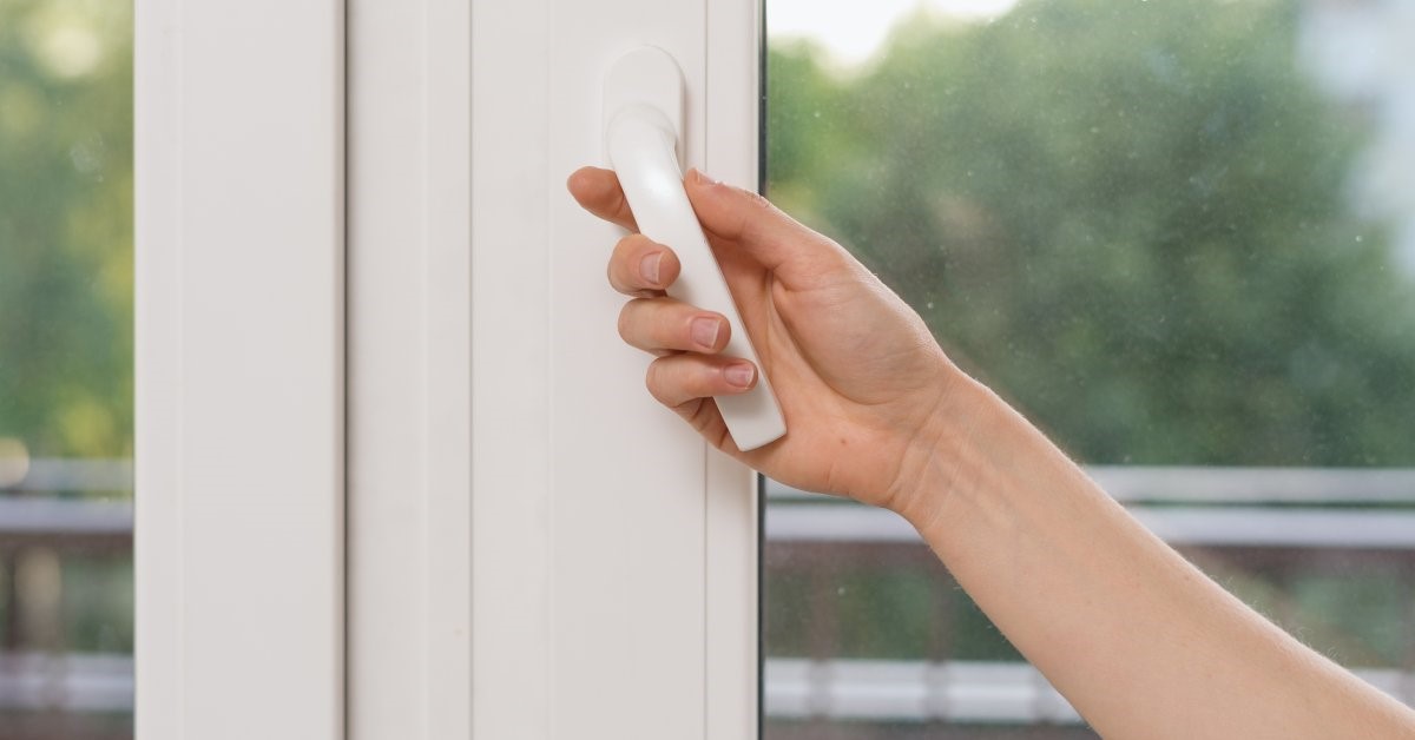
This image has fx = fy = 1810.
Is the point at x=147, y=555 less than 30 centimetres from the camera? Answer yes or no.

No.

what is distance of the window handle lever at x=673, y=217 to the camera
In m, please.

0.619 metres.

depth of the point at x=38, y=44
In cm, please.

69.4 centimetres.

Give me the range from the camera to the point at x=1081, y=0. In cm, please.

67.3 centimetres.

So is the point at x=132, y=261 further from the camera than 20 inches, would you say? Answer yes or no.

Yes.

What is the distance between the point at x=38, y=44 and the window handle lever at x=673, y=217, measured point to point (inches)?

10.5 inches.

